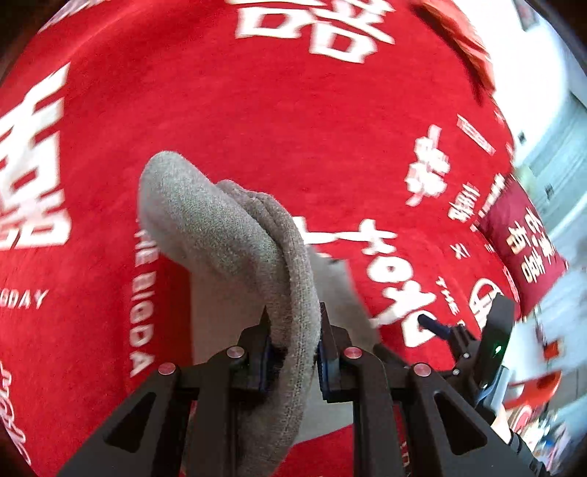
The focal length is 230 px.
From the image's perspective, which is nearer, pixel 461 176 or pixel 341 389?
pixel 341 389

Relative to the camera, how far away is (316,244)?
421 millimetres

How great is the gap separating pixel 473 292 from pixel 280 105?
27.30 inches

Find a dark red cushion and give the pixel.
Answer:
[520, 239]

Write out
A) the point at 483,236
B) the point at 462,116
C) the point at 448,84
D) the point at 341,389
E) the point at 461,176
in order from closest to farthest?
the point at 341,389 → the point at 448,84 → the point at 462,116 → the point at 461,176 → the point at 483,236

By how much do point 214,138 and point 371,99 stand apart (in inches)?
10.72

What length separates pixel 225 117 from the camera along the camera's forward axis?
26.9cm

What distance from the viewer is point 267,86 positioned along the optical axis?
10.29 inches

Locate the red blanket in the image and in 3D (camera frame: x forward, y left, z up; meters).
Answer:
(256, 109), at (0.277, 0.054, 0.200)

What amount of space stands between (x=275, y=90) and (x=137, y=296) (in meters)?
0.361

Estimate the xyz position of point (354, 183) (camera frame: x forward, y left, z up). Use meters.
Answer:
(0.411, -0.116, 0.126)

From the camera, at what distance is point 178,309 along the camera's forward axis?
269 millimetres

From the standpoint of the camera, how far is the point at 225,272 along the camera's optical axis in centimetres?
11.4

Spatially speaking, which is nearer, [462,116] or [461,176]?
[462,116]

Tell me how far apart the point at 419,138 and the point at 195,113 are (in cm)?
44.7

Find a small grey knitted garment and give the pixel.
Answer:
(228, 235)

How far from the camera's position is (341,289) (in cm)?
33.5

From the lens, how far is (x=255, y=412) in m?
0.073

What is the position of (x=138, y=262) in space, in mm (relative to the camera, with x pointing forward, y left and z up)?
(299, 248, -22)

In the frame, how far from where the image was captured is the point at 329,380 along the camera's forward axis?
0.070 m
